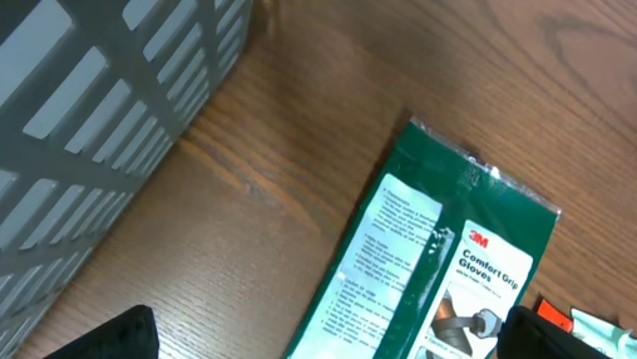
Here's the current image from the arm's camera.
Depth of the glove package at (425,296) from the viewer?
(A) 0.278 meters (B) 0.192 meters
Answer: (A)
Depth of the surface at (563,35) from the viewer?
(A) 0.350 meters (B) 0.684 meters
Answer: (A)
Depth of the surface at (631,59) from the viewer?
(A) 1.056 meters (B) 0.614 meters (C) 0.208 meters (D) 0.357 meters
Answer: (D)
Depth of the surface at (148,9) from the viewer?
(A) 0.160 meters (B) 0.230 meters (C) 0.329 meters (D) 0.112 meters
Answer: (D)
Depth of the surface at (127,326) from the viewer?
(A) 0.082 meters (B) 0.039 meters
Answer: (A)
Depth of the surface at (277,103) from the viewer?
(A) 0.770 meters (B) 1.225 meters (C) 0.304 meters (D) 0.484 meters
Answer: (C)
